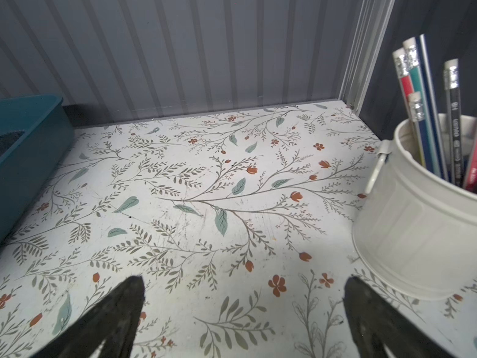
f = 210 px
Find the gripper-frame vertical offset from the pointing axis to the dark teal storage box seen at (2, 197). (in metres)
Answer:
0.041 metres down
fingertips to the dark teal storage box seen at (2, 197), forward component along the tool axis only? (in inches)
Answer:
5.1 inches
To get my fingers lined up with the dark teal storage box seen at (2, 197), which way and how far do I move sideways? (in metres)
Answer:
0.275 metres left
